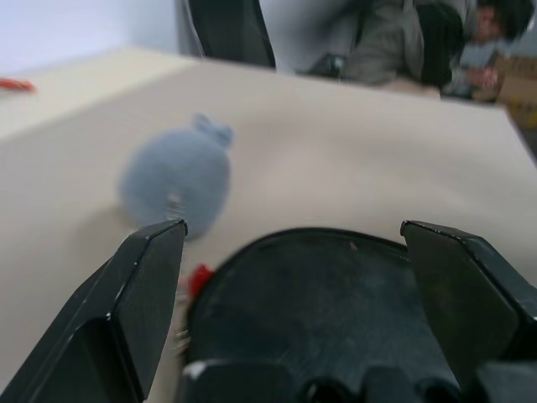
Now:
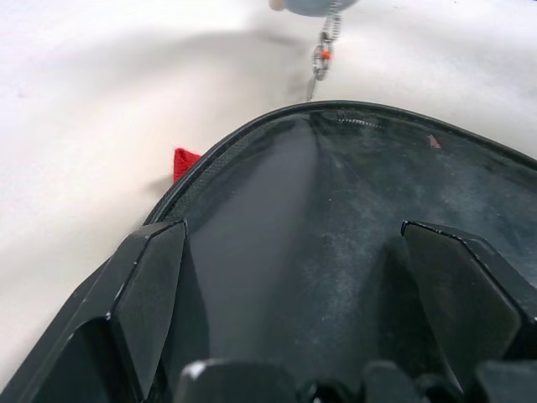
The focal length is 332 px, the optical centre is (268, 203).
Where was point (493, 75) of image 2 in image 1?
[385, 170]
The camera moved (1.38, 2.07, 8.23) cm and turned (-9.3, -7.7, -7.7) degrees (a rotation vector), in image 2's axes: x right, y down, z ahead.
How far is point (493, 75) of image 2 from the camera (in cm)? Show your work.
Match in image 1: (385, 170)
Lens distortion: too large to triangulate
Estimated depth ≈ 22.1 cm
